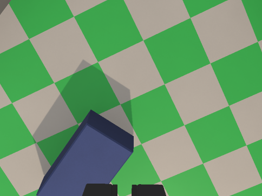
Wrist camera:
How distant is the block at (86, 162) from point (159, 68)? Measure in inches. Answer in JSON. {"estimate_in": 2.9}
Distance of the block at (86, 162) from the lens? Measure in inches. Answer in JSON. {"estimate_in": 9.7}
what's the real distance point (184, 179) to point (251, 69)
Measure in inches. Answer in JSON. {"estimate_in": 3.5}
How far from point (30, 102) is point (164, 10)? Measure in inches. Answer in JSON. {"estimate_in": 4.1}
Distance of point (164, 10) from the lens? Measure in inches. Answer in JSON. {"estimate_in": 9.4}
How distant is point (203, 101) from point (186, 19)? Measure in inches. Answer in JSON. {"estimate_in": 2.2}
